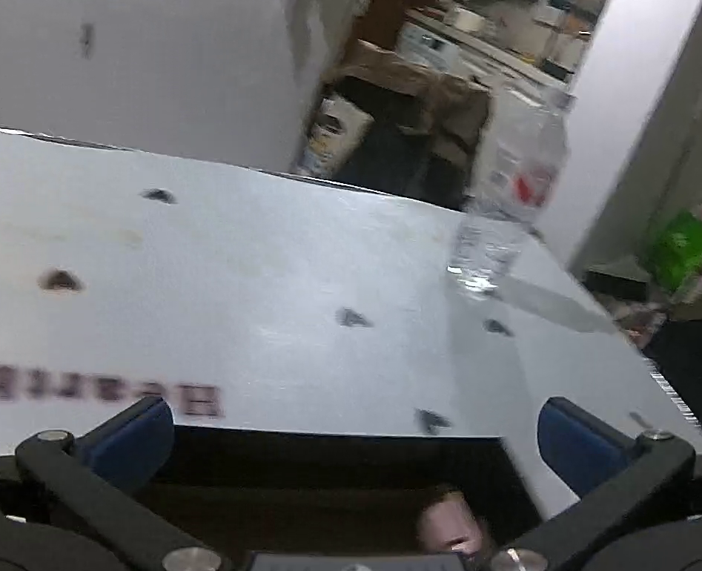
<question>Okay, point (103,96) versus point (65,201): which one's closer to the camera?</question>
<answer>point (65,201)</answer>
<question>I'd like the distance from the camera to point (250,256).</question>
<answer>about 48.1 cm</answer>
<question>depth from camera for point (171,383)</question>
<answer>about 32.7 cm</answer>
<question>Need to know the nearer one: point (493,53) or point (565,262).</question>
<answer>point (565,262)</answer>
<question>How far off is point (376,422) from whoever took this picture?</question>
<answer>about 36.5 cm</answer>
